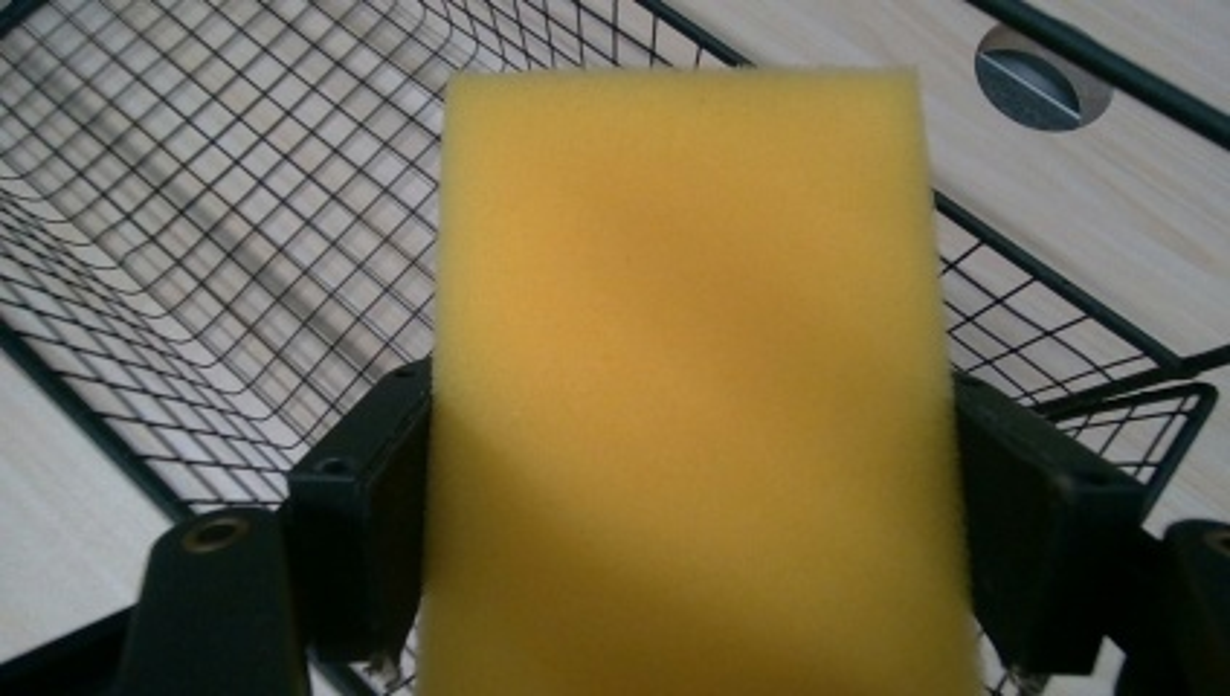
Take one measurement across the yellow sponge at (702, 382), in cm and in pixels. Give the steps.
Real span: about 6.8 cm
Endpoints: (436, 382), (950, 382)
Span in the image = 950 - 436 = 514 px
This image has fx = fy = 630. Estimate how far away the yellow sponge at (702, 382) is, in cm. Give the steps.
Distance from the camera = focal length * real span / span in the image = 630 * 6.8 / 514 = 8.3 cm
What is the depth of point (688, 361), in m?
0.083
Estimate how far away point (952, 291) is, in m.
0.209
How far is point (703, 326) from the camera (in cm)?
8.3
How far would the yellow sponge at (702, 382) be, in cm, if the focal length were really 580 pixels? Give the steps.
Distance from the camera = focal length * real span / span in the image = 580 * 6.8 / 514 = 7.7 cm
